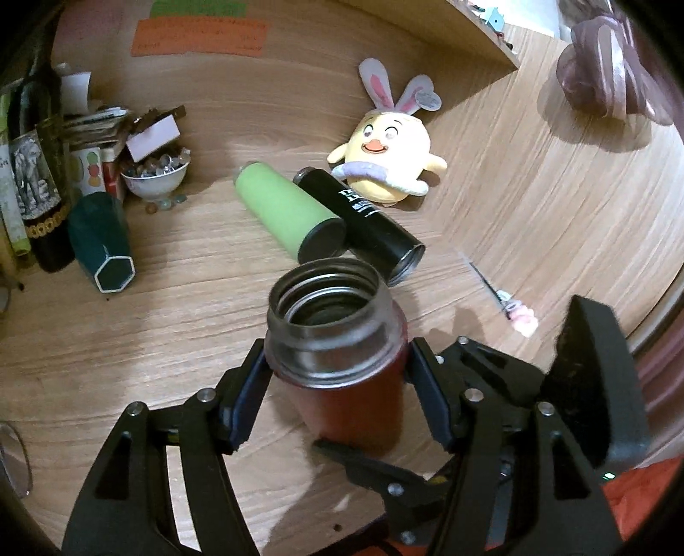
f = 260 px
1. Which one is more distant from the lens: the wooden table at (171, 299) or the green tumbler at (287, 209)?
the green tumbler
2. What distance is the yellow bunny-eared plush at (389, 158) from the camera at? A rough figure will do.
15 inches
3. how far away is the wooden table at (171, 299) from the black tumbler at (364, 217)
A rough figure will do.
9 inches
